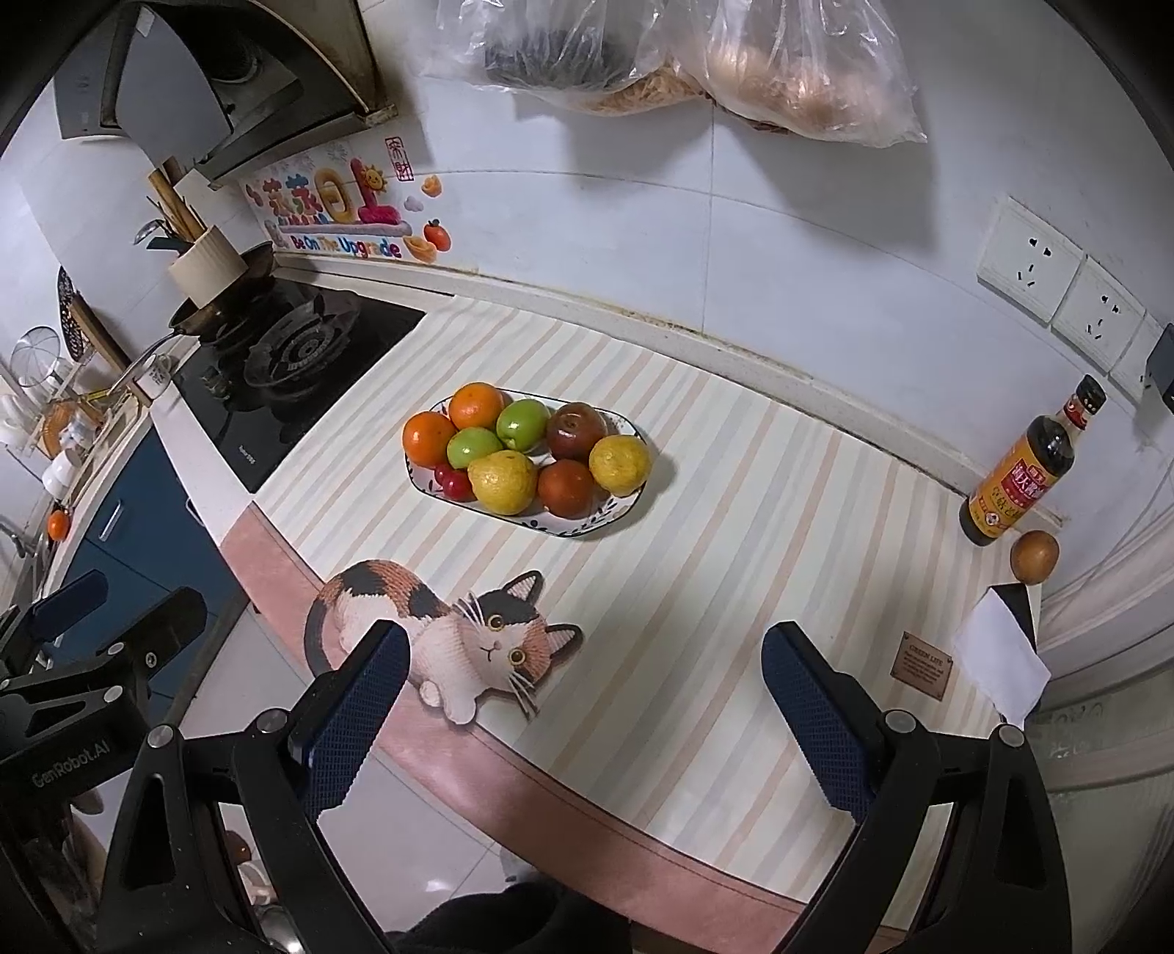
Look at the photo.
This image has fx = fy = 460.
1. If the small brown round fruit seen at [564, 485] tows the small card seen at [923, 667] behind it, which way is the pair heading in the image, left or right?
Left.
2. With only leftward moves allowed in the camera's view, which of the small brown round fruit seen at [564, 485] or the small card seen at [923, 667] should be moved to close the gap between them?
The small card.
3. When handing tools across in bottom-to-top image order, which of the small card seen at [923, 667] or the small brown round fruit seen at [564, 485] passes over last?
The small brown round fruit.
